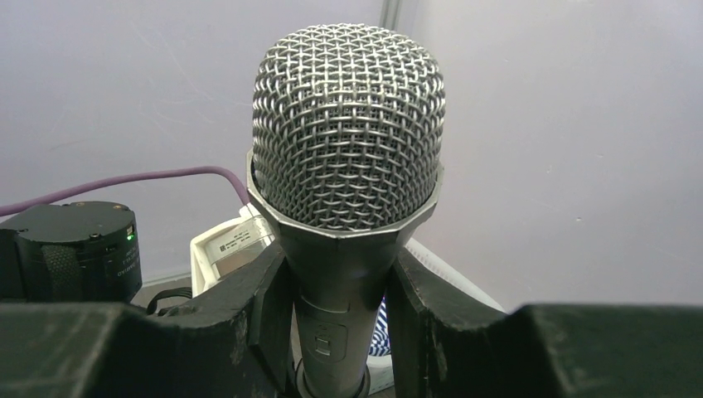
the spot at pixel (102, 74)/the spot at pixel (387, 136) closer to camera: the spot at pixel (387, 136)
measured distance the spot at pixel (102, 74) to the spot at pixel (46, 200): 0.211 m
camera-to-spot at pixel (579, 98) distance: 0.536 m
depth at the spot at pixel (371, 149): 0.081 m
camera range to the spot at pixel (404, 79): 0.080 m
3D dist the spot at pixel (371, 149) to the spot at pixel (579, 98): 0.591 m
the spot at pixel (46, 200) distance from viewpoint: 0.542 m
